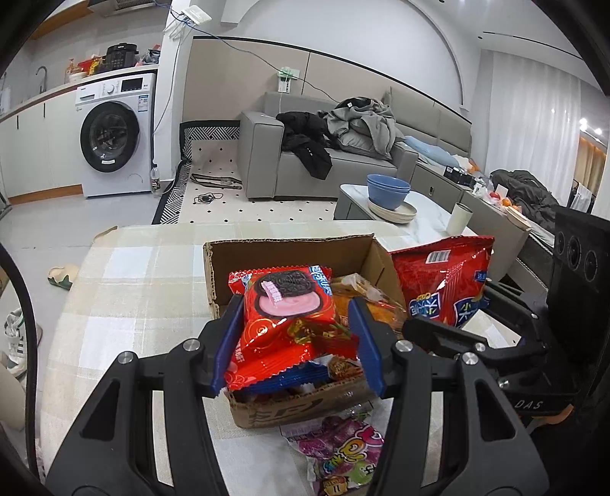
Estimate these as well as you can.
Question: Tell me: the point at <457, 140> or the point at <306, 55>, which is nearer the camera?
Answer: The point at <306, 55>.

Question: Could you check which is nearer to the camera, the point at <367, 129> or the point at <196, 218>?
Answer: The point at <196, 218>.

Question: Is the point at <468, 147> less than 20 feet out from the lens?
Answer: Yep.

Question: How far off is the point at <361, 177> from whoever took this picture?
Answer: 7.4 feet.

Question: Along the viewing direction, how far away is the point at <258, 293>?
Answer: 0.4 feet.

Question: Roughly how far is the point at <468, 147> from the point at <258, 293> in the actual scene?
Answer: 15.2 feet.

